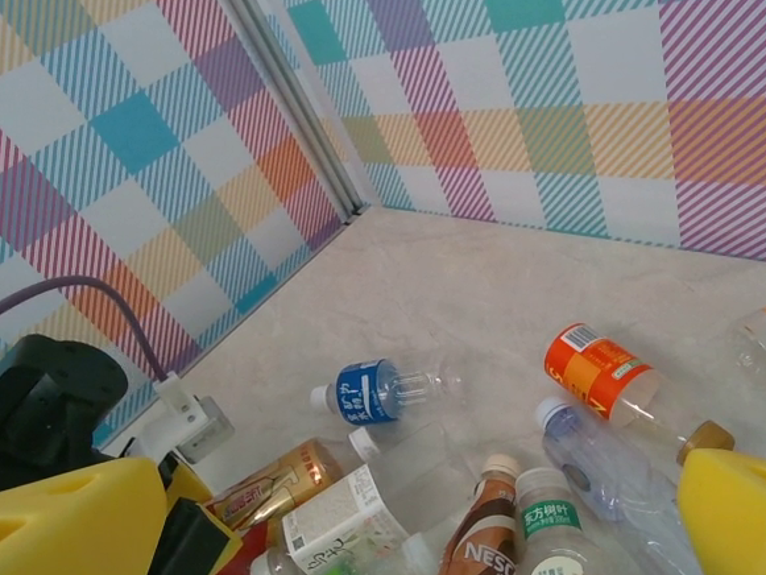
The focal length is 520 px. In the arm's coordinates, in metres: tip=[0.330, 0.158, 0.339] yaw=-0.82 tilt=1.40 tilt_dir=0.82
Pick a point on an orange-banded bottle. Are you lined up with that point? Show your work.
Orange-banded bottle: pixel (605, 376)
Spot straight below the gripper: below the image
Gap right in the image ≈ 0.066 m
Gap up in the image ≈ 0.236 m
Image right, in the arm's axes = (cos(yaw), sin(yaw)) = (cos(-0.82), sin(-0.82)) = (0.682, -0.731)
Image up, in the arm's axes = (-sin(yaw), cos(yaw)) = (0.731, 0.682)
Move = gap right × image right + gap up × image up = 0.066 × (0.682, -0.731) + 0.236 × (0.731, 0.682) = (0.218, 0.113) m
New position = tip + move = (0.330, 0.158) + (0.218, 0.113) = (0.548, 0.271) m
Distance to move = √(0.218² + 0.113²) = 0.246 m
Lined up (within 0.02 m)? 0.246 ≥ 0.02, so no
